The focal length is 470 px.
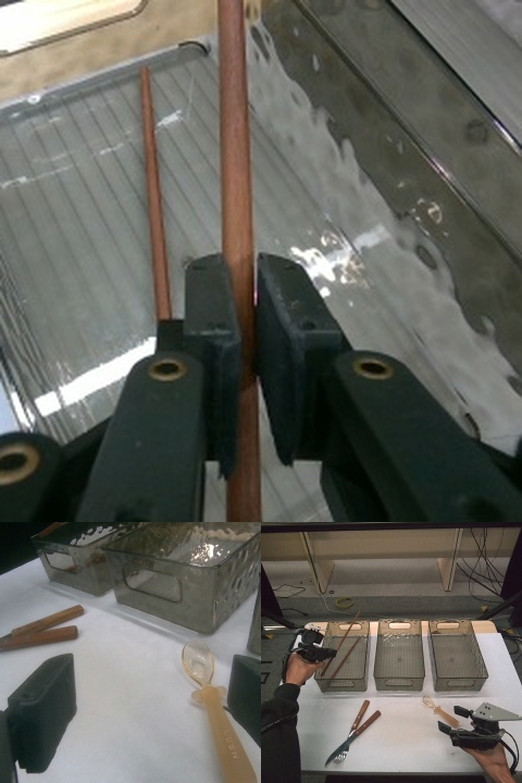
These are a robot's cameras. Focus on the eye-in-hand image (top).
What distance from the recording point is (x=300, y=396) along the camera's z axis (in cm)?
7.5

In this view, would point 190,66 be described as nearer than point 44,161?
No

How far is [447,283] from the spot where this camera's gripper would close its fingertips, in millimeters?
106

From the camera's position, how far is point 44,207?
21.5 cm

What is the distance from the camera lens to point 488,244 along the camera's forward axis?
0.546 feet

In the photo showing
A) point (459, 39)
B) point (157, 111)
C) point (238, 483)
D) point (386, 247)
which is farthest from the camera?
point (459, 39)

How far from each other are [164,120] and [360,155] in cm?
10.8

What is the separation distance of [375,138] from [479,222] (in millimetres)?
52

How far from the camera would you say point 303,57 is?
208 millimetres

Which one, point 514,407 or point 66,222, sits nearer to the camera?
point 514,407

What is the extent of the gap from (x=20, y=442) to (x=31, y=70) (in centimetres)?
23.1

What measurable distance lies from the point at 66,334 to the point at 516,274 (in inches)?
6.69

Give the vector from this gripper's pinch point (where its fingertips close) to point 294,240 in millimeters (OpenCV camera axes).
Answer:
(20, -17, 119)

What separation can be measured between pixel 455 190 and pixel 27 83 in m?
0.212

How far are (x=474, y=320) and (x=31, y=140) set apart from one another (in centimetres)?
21.8

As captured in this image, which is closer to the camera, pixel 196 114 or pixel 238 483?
pixel 238 483

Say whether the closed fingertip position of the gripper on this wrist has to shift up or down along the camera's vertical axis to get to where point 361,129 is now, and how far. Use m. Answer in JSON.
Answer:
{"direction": "up", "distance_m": 0.059}

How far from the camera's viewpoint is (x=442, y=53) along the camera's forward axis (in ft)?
1.008

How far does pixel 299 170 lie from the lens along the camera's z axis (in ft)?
0.803

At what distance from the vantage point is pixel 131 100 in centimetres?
25.0

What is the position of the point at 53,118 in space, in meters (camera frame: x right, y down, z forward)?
(-0.110, -0.076, 0.236)

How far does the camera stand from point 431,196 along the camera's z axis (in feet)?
0.585

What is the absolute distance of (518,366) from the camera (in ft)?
0.578

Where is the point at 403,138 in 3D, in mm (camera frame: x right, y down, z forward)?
(51, -45, 179)

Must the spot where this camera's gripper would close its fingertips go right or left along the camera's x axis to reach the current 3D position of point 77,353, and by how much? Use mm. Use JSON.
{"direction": "left", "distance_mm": 74}

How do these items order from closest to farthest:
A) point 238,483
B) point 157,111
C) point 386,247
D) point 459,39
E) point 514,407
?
point 238,483, point 514,407, point 386,247, point 157,111, point 459,39

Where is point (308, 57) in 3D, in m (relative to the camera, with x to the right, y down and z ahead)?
(0.019, -0.087, 0.205)
